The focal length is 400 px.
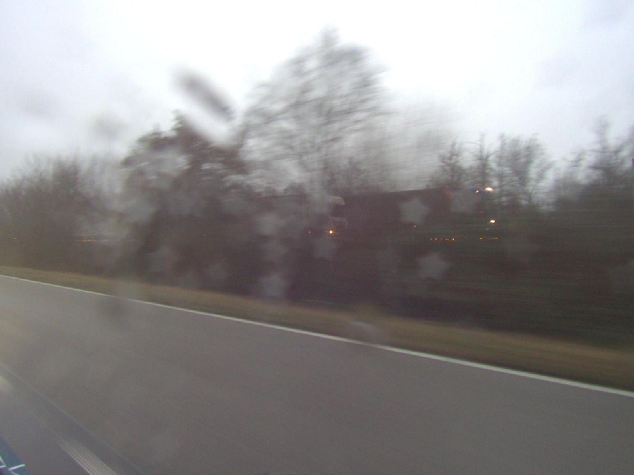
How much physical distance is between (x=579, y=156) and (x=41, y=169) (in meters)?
36.0

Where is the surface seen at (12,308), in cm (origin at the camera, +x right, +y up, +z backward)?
(-722, -164, -905)

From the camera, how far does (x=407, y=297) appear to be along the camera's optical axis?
10254 millimetres

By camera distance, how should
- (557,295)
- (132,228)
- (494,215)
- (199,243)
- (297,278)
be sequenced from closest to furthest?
1. (557,295)
2. (494,215)
3. (297,278)
4. (199,243)
5. (132,228)

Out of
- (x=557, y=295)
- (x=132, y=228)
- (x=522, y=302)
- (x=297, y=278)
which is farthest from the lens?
(x=132, y=228)

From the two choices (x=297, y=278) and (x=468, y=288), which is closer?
(x=468, y=288)

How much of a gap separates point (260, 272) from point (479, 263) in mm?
7190

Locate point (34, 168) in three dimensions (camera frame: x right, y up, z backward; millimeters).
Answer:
(-23055, 5492, -31141)

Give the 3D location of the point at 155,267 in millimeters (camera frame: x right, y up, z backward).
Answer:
(-7693, -1382, -18525)

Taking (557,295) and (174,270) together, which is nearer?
(557,295)

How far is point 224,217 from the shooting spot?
758 inches

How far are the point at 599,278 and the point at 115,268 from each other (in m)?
21.5

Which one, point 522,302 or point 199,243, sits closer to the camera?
point 522,302

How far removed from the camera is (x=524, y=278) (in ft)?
27.3

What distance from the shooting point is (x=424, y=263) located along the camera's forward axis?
984 cm

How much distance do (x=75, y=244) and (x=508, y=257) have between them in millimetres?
29146

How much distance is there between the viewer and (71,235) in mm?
27178

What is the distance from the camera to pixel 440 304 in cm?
941

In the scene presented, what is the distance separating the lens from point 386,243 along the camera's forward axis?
11.0 meters

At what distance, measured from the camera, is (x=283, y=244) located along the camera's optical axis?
1497cm

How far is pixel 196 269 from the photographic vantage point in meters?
16.0

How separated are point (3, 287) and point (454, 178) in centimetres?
1528

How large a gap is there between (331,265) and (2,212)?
1624 inches
